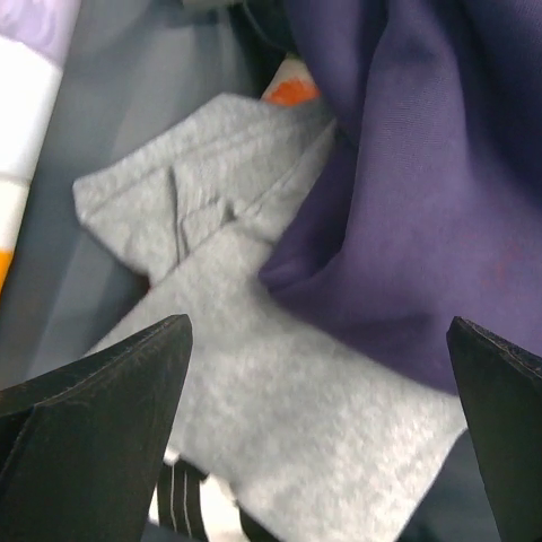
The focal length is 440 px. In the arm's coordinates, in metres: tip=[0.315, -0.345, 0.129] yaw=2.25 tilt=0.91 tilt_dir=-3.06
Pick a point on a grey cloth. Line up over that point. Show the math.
Grey cloth: at (329, 445)
Going straight down, the gripper lands at: (261, 304)
Gap right in the picture ≈ 0.027 m
Gap up in the picture ≈ -0.067 m
Picture right, in the arm's axes = (cos(yaw), sin(yaw)) = (cos(2.25), sin(2.25)) = (-0.628, 0.778)
Picture up, in the arm's axes = (-sin(yaw), cos(yaw)) = (-0.778, -0.628)
Move = gap right * picture right + gap up * picture up = 0.027 * (-0.628, 0.778) + (-0.067) * (-0.778, -0.628) = (0.035, 0.063) m
Goal = tip + move = (0.315, -0.345) + (0.035, 0.063) = (0.350, -0.282) m
Distance to move = sqrt(0.035^2 + 0.063^2) = 0.072 m
Lined up already (within 0.02 m)? 0.072 >= 0.02, so no
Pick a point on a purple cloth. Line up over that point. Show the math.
Purple cloth: at (505, 186)
Going straight down, the gripper lands at: (261, 304)
Gap right in the picture ≈ 0.068 m
Gap up in the picture ≈ 0.047 m
Picture right, in the arm's axes = (cos(yaw), sin(yaw)) = (cos(2.25), sin(2.25)) = (-0.628, 0.778)
Picture up, in the arm's axes = (-sin(yaw), cos(yaw)) = (-0.778, -0.628)
Move = gap right * picture right + gap up * picture up = 0.068 * (-0.628, 0.778) + 0.047 * (-0.778, -0.628) = (-0.079, 0.023) m
Goal = tip + move = (0.315, -0.345) + (-0.079, 0.023) = (0.236, -0.322) m
Distance to move = sqrt((-0.079)^2 + 0.023^2) = 0.082 m
Lined up already (within 0.02 m)? 0.082 >= 0.02, so no
